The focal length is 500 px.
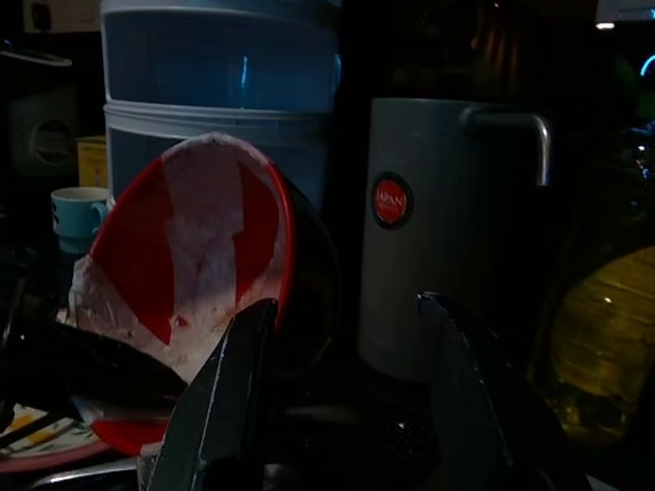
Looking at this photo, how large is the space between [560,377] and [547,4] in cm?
31.5

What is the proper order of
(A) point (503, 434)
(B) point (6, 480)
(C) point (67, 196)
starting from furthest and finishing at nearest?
(C) point (67, 196), (B) point (6, 480), (A) point (503, 434)

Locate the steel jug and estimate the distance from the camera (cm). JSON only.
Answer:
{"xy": [431, 232], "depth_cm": 39.1}

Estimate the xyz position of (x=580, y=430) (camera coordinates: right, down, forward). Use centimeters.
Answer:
(20.3, 14.8, 40.0)

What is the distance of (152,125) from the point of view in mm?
424

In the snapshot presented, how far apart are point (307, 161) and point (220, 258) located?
27.3cm

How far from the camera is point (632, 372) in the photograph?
378 millimetres

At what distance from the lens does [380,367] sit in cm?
44.7

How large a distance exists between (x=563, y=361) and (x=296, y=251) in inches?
13.16

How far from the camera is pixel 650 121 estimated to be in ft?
1.114

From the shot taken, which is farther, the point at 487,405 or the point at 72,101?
the point at 72,101

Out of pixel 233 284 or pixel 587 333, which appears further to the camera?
pixel 587 333

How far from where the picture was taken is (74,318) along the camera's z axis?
0.827 feet

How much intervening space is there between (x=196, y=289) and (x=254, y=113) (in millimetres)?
225

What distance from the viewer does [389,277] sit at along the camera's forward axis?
420 millimetres

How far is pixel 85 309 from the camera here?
25.4cm

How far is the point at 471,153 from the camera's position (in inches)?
14.55

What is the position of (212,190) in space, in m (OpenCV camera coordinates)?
(-0.057, -0.028, 0.240)
